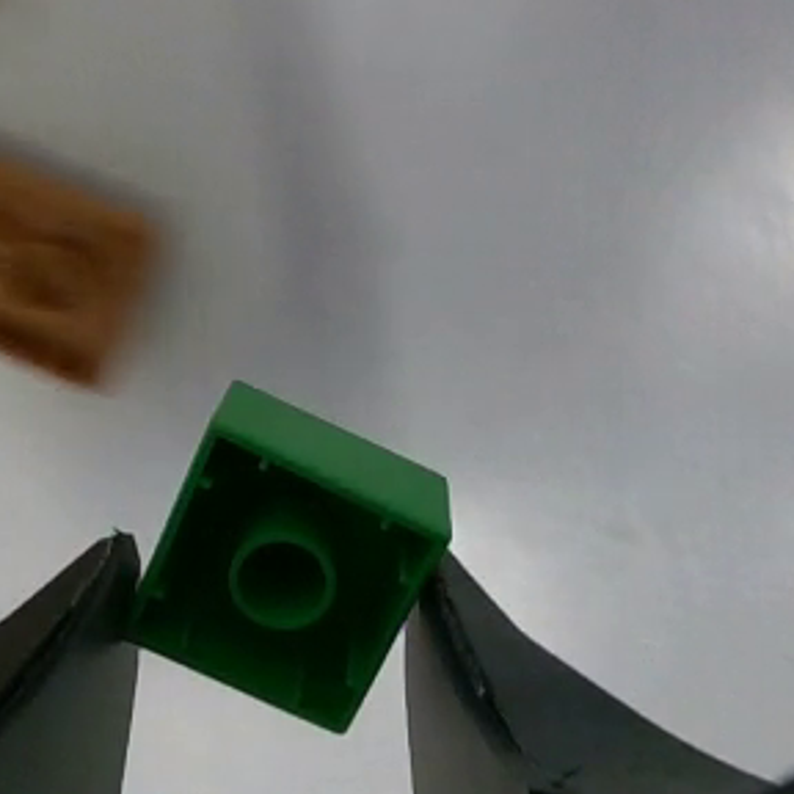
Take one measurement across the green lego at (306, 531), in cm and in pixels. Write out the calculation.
Physical span ≈ 3.6 cm
Edges: (234, 688), (352, 433)
Span in pixels = √((352 - 234)² + (688 - 433)²) = 281 px
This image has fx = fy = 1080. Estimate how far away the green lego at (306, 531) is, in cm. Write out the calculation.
Depth = focal length × physical span / span in pixels = 1080 × 3.6 / 281 = 13.8 cm
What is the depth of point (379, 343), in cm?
20.5
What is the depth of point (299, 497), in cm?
13.4
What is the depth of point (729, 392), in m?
0.198
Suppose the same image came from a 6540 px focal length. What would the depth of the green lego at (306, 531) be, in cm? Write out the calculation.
Depth = focal length × physical span / span in pixels = 6540 × 3.6 / 281 = 83.8 cm
